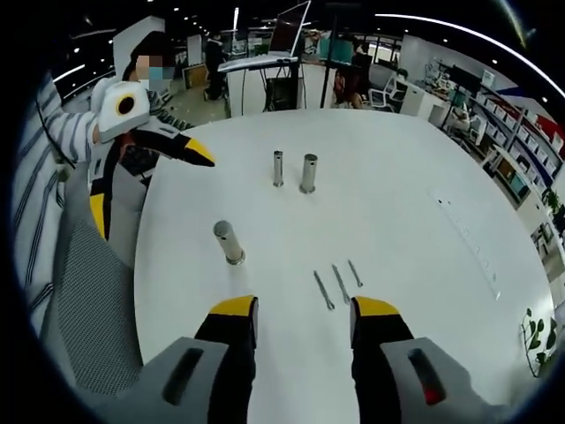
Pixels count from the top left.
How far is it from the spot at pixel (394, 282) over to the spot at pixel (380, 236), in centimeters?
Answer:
~7.3 centimeters
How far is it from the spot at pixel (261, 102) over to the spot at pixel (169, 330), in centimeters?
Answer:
~202.2 centimeters
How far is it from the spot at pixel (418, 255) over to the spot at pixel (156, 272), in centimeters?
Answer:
~38.3 centimeters
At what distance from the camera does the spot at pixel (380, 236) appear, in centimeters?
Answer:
25.8 centimeters or so.
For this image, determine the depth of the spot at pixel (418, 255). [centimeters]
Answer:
Estimated at 23.9 centimeters.
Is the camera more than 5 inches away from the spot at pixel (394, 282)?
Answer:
yes
